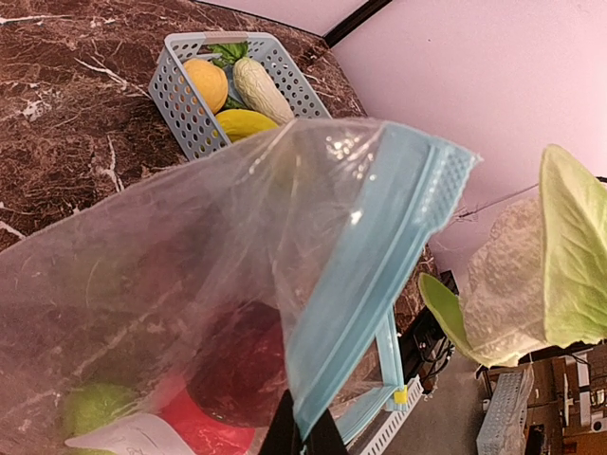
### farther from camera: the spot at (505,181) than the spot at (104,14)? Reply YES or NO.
YES

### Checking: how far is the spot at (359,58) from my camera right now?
0.811 m

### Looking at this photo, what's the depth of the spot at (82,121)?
0.287 m

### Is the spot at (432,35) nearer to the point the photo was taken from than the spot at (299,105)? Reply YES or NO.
NO

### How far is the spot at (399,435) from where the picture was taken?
0.448 m

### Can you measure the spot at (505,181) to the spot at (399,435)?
0.588 m

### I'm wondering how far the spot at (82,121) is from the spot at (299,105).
0.310 m

